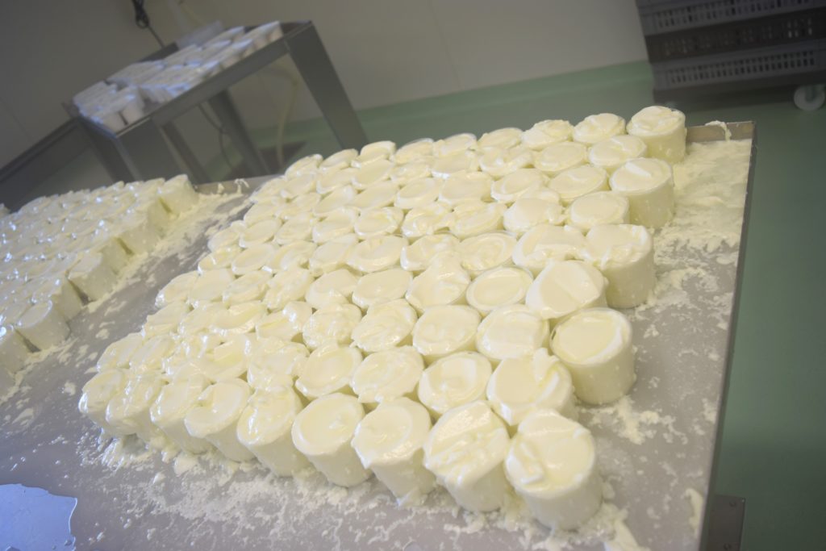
nearer to lens (the metal table frame at (213, 90) / the spot at (531, 466)): the spot at (531, 466)
dist the metal table leg at (325, 87) to the metal table frame at (213, 90): 0.44 m
the metal table leg at (325, 87) z-depth: 3.15 m
the spot at (714, 361) or the spot at (543, 135) in front: the spot at (714, 361)
the spot at (676, 7) depth value: 2.67 m
Euclidean the spot at (676, 7)–the spot at (543, 135): 0.96 m
